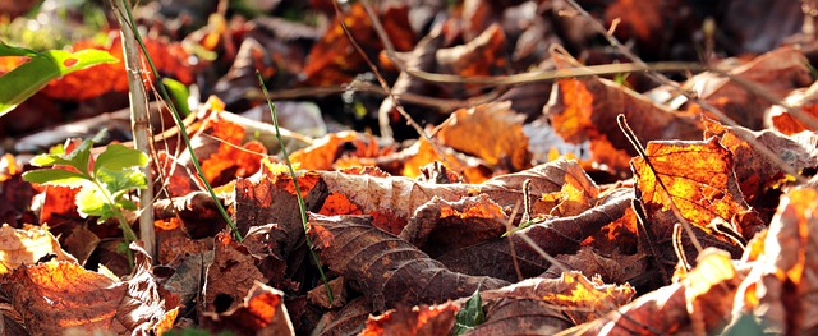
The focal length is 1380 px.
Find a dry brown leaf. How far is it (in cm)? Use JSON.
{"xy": [387, 265], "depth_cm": 43.2}
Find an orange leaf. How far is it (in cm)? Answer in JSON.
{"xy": [690, 182], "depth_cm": 44.6}
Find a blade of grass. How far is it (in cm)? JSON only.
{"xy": [294, 183], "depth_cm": 44.6}
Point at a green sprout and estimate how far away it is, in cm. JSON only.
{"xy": [96, 180], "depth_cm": 46.5}
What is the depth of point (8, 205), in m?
0.561
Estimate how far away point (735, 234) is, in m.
0.429
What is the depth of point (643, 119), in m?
0.600
